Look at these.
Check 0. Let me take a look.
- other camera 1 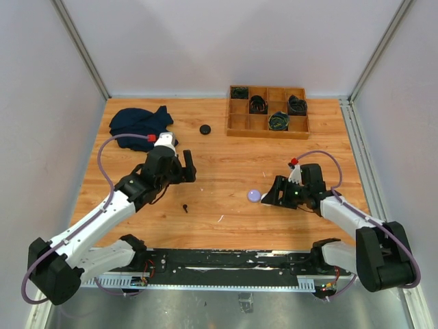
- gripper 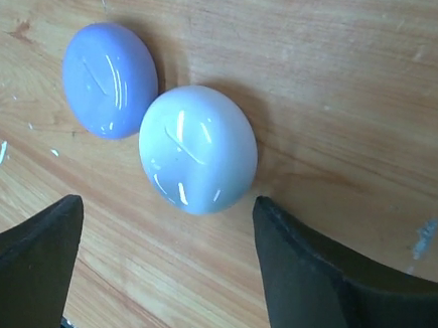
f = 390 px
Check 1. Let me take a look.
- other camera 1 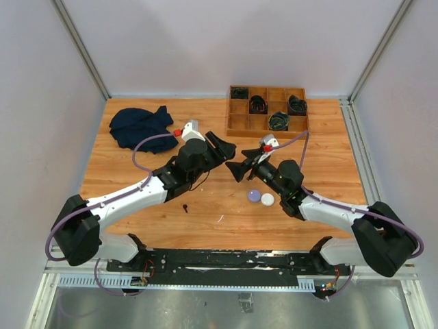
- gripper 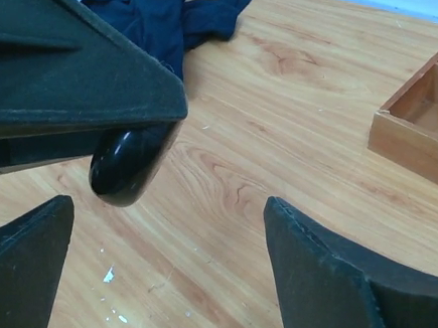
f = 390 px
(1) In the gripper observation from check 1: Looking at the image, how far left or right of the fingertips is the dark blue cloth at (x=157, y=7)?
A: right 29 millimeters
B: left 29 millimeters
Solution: B
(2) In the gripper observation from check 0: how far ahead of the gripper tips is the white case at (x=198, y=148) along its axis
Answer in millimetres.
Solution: 9 millimeters
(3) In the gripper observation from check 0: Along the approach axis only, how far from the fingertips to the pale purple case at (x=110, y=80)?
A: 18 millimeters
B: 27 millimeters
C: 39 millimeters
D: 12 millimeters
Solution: C
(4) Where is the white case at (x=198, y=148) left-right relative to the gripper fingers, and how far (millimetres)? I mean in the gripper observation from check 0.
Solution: right 11 millimeters
